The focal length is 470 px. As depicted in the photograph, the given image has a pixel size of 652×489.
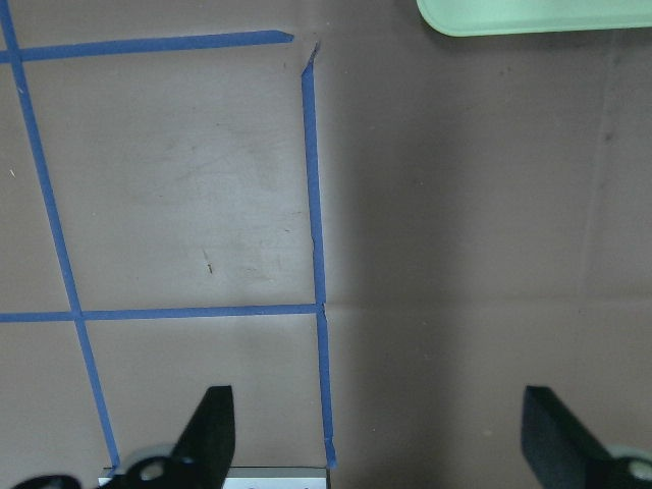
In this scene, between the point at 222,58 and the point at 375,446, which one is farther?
the point at 375,446

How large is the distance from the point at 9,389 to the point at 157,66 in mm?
369

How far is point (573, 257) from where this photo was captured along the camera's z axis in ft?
1.370

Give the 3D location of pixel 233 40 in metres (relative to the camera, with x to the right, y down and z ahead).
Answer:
(-0.075, -0.163, 0.372)

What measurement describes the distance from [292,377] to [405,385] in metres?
0.112

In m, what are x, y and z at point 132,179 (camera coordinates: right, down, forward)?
(-0.171, -0.058, 0.412)

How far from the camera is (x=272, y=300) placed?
0.444m

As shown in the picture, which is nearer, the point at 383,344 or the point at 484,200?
the point at 484,200

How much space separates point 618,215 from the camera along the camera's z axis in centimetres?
40.4

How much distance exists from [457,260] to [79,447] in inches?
17.53

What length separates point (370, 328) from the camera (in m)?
0.449

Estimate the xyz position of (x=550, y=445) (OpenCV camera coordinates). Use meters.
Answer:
(0.059, 0.053, 0.125)

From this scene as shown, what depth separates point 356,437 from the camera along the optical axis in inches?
19.29

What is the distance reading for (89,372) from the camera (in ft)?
1.570

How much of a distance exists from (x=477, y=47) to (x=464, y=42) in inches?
0.44

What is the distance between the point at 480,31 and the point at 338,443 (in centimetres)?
40.7

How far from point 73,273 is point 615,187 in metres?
0.489

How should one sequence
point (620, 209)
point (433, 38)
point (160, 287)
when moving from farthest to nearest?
point (160, 287)
point (620, 209)
point (433, 38)

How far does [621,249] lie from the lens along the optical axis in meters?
0.413

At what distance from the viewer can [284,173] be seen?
405 millimetres

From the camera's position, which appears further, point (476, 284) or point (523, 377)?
point (523, 377)

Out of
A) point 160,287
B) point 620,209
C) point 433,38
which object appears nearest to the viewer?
point 433,38

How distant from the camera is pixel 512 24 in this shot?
35.7 centimetres
